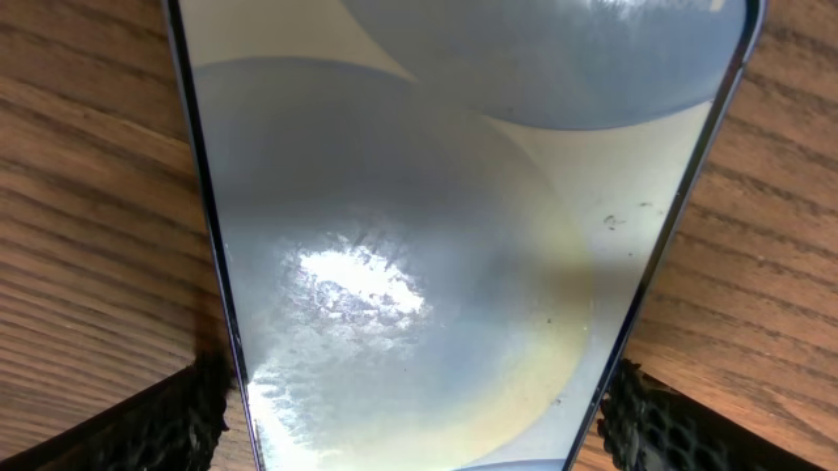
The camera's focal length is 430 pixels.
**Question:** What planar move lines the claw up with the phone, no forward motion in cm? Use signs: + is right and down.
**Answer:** [0.6, -5.5]

